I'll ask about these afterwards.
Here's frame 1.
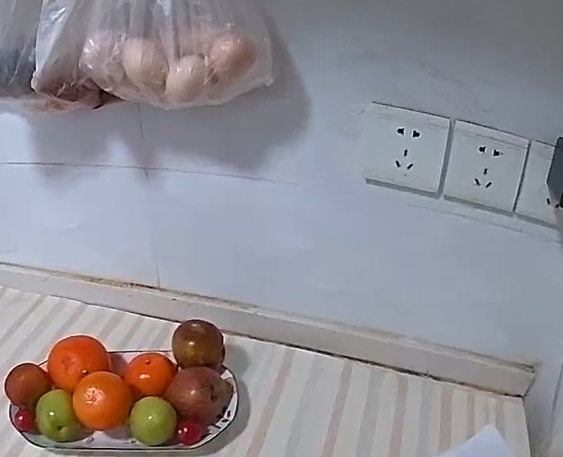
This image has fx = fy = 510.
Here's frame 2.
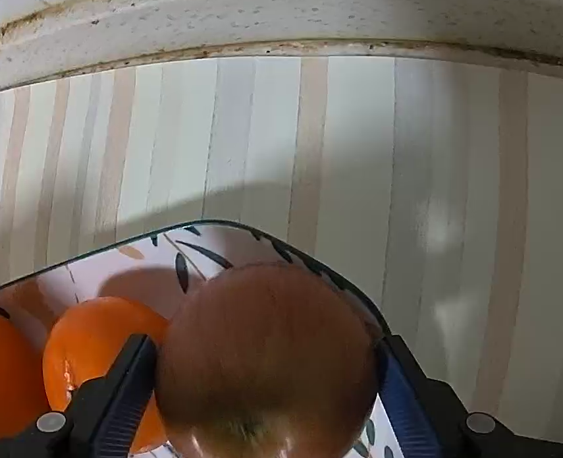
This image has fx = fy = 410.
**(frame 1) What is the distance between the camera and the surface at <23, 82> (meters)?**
0.473

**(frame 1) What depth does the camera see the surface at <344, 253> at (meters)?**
0.619

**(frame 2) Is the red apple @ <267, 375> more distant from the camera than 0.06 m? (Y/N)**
Y

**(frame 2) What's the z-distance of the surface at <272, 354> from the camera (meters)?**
0.086

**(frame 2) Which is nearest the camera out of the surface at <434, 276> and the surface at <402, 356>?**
surface at <402, 356>

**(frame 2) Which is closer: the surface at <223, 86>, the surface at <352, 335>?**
surface at <352, 335>

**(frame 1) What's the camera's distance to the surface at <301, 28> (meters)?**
0.500

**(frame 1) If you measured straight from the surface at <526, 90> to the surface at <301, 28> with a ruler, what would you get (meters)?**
0.238

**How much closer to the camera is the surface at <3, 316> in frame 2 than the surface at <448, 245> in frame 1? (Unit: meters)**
0.421

